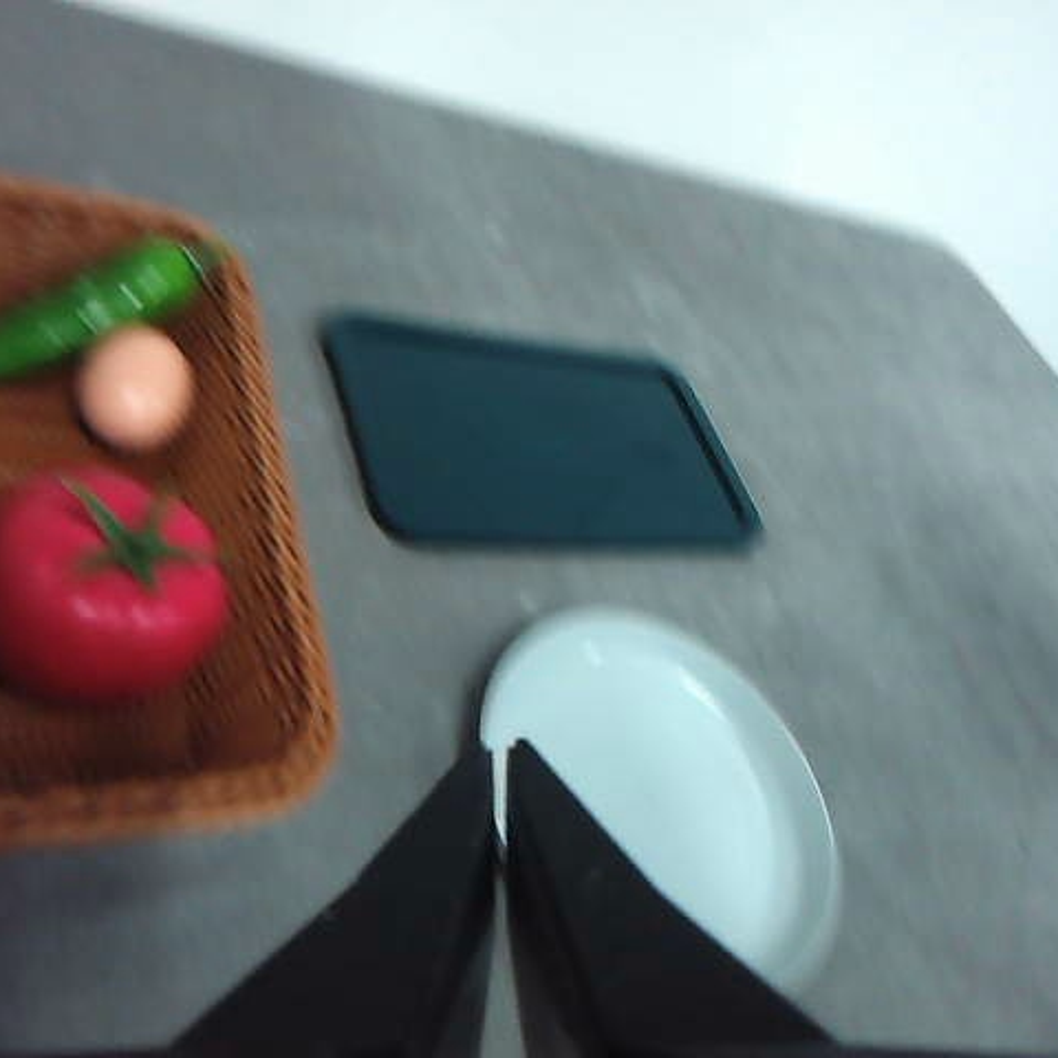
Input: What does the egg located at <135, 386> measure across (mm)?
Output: 47
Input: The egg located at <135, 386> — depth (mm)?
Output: 408
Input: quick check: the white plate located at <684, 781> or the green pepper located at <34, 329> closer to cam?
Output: green pepper
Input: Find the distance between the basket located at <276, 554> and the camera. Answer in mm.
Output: 371
